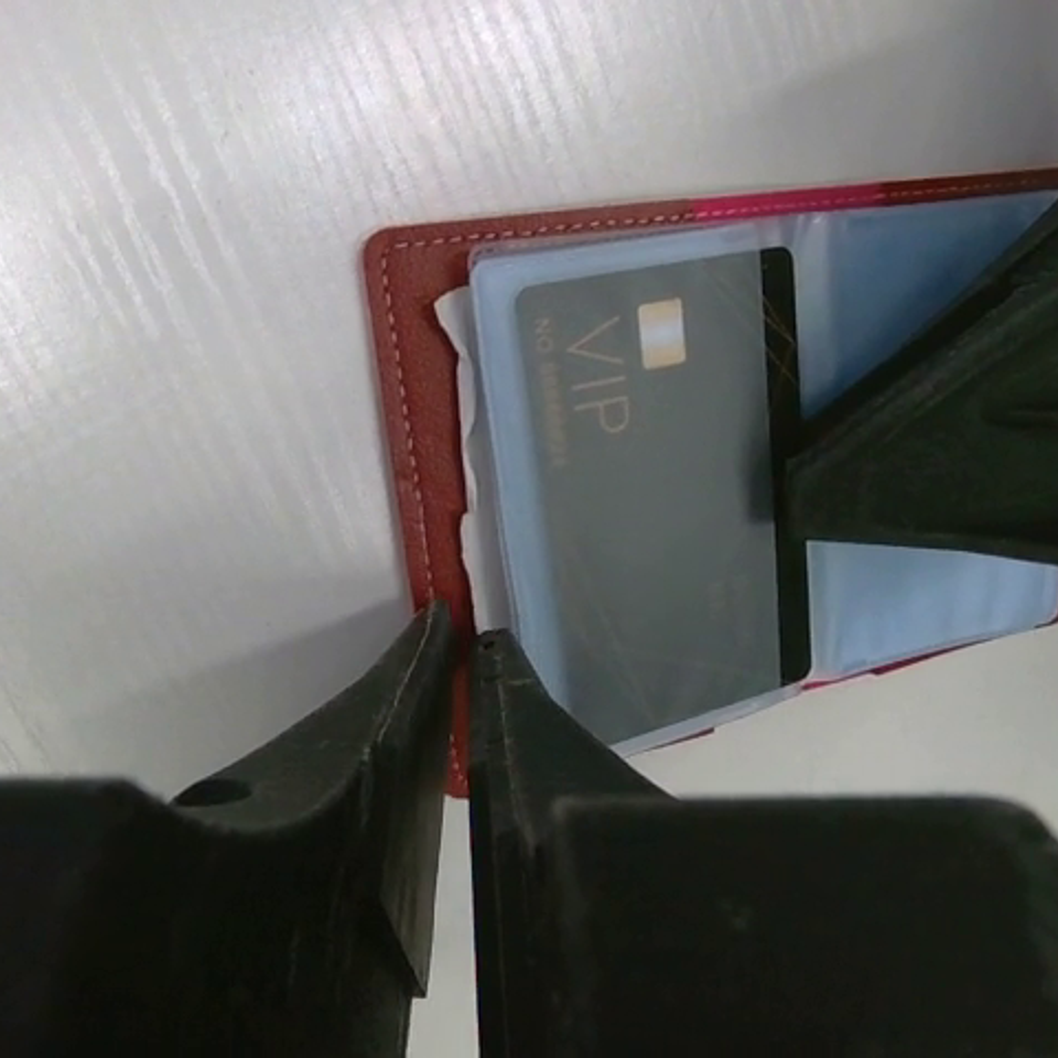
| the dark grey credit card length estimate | 8.6 cm |
